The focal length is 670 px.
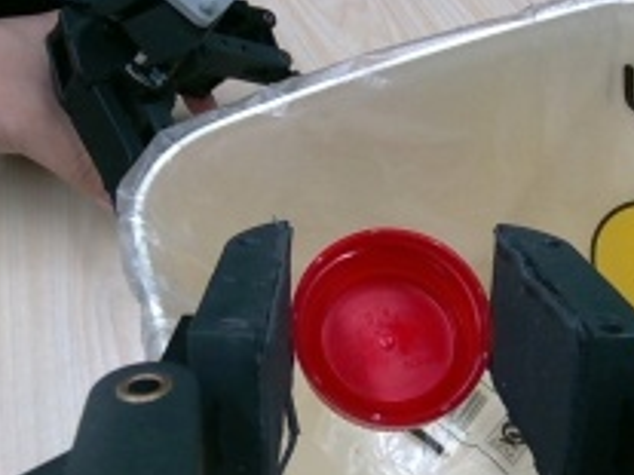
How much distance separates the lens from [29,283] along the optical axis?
309mm

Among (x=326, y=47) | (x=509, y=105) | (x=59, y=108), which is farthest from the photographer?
(x=326, y=47)

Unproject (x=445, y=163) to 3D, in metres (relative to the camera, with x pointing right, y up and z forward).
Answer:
(0.038, 0.022, 0.194)

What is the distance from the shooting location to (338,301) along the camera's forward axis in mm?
104

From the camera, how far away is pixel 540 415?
8.2 cm

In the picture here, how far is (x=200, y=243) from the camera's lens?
0.159 metres

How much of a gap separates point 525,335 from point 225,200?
95 millimetres

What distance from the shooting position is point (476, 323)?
9.8 centimetres

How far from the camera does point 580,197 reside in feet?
0.729

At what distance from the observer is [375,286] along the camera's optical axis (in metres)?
0.105

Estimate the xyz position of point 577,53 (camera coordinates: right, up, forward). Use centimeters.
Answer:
(7.2, 5.1, 18.1)

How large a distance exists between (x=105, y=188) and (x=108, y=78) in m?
0.044

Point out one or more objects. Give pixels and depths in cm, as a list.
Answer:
- bin (347, 81): 16.1 cm
- red cap (393, 326): 10.2 cm

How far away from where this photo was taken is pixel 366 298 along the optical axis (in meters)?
0.104

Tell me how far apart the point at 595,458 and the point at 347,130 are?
0.112m

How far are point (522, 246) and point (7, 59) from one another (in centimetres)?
25.7

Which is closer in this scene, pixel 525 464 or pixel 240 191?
pixel 240 191

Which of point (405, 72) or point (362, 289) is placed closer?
point (362, 289)
